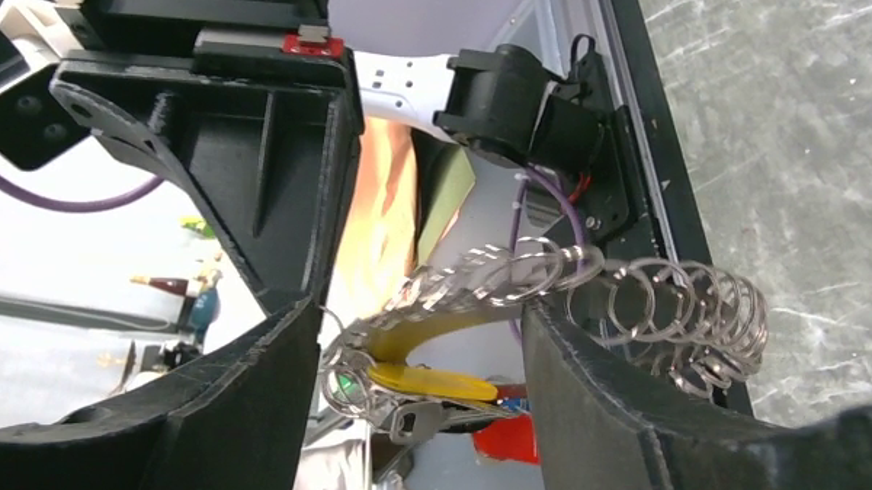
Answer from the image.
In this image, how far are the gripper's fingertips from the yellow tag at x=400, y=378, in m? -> 0.035
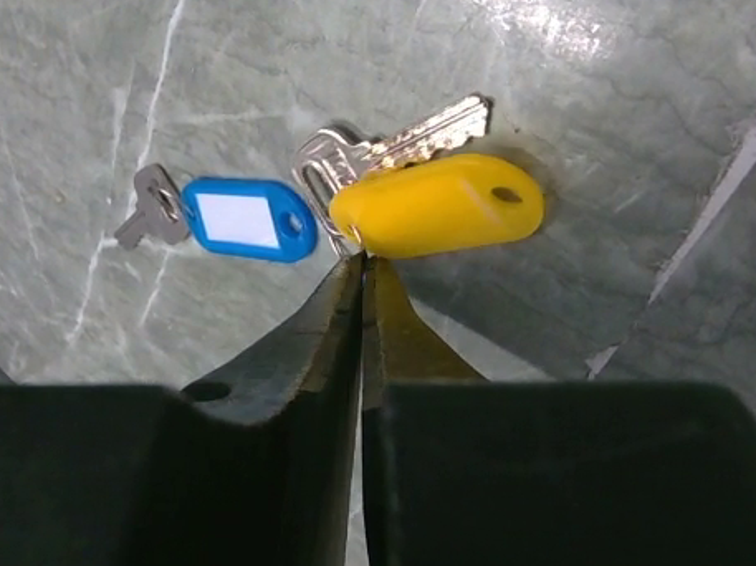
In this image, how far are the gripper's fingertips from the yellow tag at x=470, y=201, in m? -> 0.041
